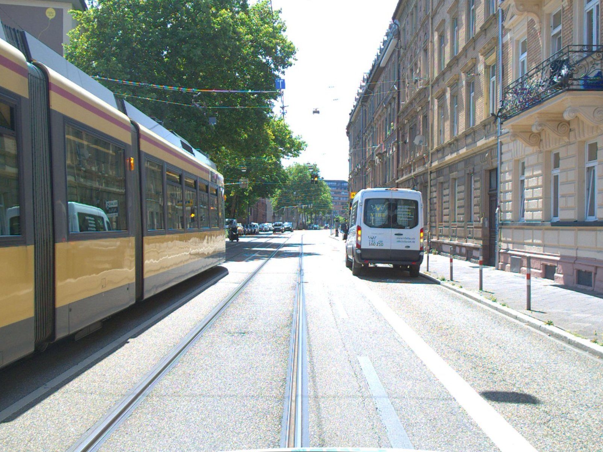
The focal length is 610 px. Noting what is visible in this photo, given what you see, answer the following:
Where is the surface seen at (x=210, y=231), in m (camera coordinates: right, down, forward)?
(-2.45, 0.15, 16.33)

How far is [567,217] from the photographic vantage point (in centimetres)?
1519

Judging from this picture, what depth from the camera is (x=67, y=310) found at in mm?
6538

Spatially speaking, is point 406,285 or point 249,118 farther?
point 249,118

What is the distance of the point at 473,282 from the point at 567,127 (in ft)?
14.4

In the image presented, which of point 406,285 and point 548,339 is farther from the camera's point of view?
point 406,285

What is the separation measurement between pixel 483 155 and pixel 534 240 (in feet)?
18.5

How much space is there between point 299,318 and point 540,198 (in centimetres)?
969

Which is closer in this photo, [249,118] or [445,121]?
[445,121]

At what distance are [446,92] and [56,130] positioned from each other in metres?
24.2

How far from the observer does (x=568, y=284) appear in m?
14.9

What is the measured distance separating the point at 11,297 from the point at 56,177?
5.19 feet

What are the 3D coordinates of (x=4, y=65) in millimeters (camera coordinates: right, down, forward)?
(-2525, -1301, 5193)

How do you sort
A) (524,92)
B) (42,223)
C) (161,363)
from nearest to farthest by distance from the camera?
1. (42,223)
2. (161,363)
3. (524,92)

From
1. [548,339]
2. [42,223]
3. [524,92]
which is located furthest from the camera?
[524,92]

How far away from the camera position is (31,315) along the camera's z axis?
5.56 metres

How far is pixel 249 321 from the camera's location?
9.76 meters

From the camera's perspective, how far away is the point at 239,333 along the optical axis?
8.52m

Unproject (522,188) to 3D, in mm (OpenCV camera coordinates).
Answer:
(6976, -1112, 19104)

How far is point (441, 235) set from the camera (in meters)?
29.3

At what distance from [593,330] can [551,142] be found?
8511 millimetres

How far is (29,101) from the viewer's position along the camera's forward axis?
221 inches

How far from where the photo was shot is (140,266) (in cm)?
938
